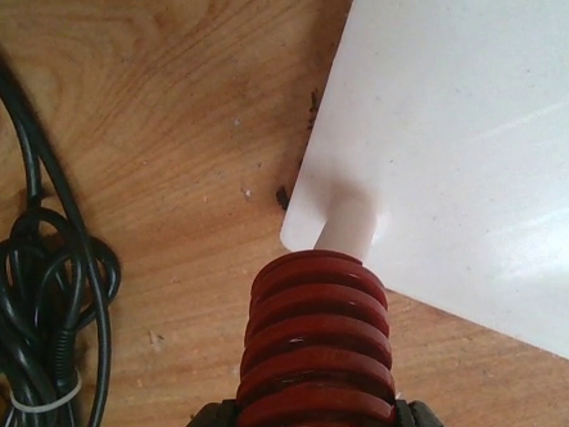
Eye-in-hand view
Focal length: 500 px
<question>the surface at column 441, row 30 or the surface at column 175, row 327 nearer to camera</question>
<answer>the surface at column 441, row 30</answer>
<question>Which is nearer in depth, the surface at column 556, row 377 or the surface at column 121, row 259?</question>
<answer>the surface at column 556, row 377</answer>
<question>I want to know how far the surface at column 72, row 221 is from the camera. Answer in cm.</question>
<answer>18.8 centimetres</answer>
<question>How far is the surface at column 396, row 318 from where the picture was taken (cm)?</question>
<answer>17.8 centimetres</answer>
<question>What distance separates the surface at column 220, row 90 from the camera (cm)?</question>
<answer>16.0 centimetres</answer>
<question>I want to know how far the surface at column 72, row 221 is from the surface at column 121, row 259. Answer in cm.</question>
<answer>2.4 centimetres</answer>
